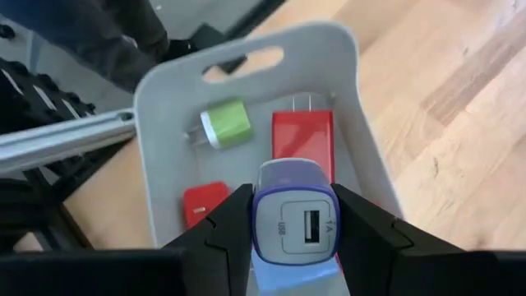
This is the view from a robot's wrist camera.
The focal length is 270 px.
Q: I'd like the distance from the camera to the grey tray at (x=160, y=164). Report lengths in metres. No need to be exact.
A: 0.17 metres
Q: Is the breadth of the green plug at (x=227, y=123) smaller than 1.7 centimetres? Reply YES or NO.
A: NO
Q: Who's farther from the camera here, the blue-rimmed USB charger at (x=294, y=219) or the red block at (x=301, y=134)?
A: The red block
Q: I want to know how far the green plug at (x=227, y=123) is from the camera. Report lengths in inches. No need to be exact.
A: 8 inches
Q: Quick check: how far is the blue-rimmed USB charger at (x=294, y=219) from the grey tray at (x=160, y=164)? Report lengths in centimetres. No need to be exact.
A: 11 centimetres
